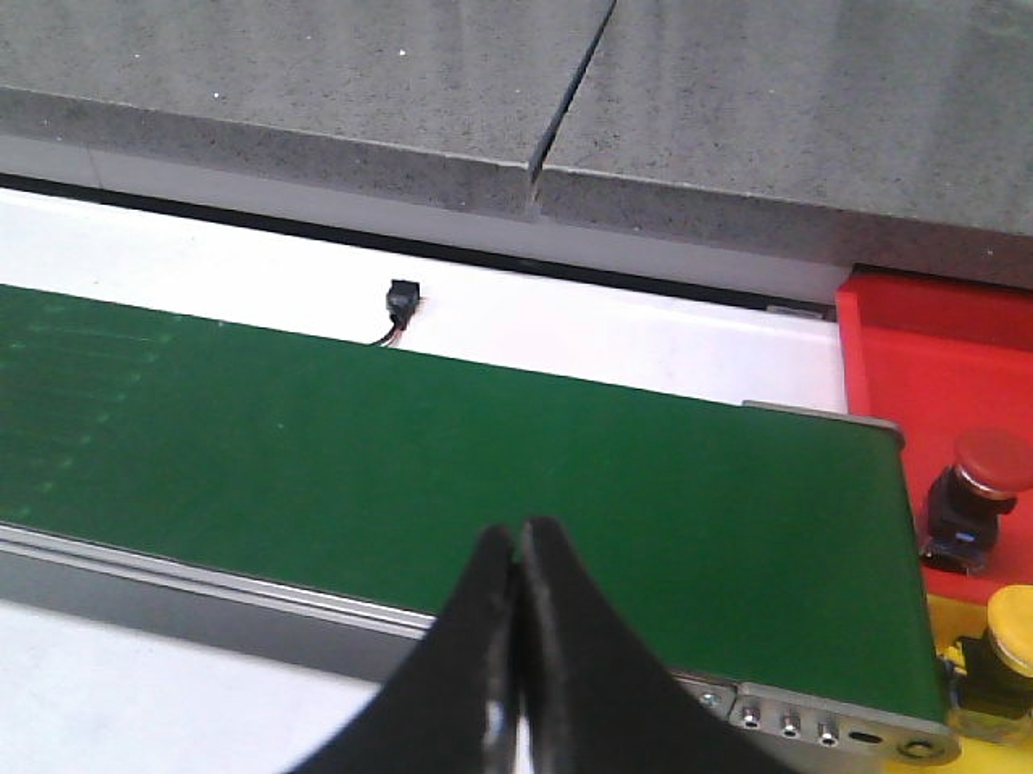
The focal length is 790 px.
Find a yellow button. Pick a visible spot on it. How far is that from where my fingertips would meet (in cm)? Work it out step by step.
Where the fingertips would meet: pixel (532, 586), depth ≈ 11.7 cm
Yellow button: pixel (1009, 608), depth ≈ 32.3 cm
Ahead = object depth − fingertip depth = 32.3 − 11.7 = 20.6 cm
Right of the fingertips ≈ 19.7 cm
Down from the fingertips ≈ 6.5 cm
Straight-line distance = √(ahead² + right² + down²) = √(20.6² + 19.7² + 6.5²) = 29.2 cm
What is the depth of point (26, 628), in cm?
38.7
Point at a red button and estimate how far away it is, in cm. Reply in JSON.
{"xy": [995, 458], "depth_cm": 37.5}
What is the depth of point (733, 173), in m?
0.53
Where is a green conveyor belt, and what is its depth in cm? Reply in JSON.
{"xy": [302, 460], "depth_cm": 37.4}
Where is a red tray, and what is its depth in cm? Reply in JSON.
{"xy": [938, 350], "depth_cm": 54.4}
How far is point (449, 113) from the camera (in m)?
0.58
